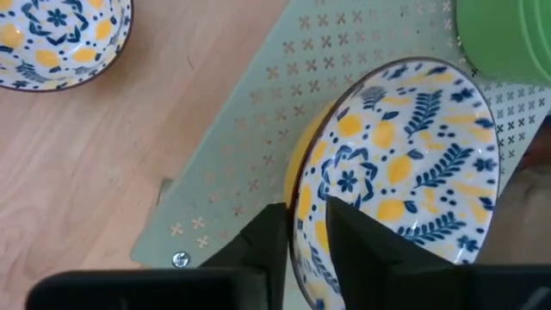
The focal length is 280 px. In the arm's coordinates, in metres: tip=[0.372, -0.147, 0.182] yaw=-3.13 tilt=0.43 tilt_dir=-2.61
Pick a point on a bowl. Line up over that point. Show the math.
Bowl: at (396, 172)
Going straight down, the gripper lands at: (259, 178)
Error right in the image: about 0.065 m
Error up in the image: about 0.006 m
Image right, in the arm's axes = (cos(yaw), sin(yaw)) = (cos(-3.13), sin(-3.13)) = (-1.000, -0.012)
Image up, in the arm's axes = (-sin(yaw), cos(yaw)) = (0.012, -1.000)
Move = error right * image right + error up * image up = 0.065 * (-1.000, -0.012) + 0.006 * (0.012, -1.000) = (-0.065, -0.007) m
Goal = tip + move = (0.372, -0.147) + (-0.065, -0.007) = (0.307, -0.154) m
Distance to move = sqrt((-0.065)^2 + (-0.007)^2) = 0.065 m
Lined up to begin with (within 0.02 m)? 0.065 >= 0.02, so no
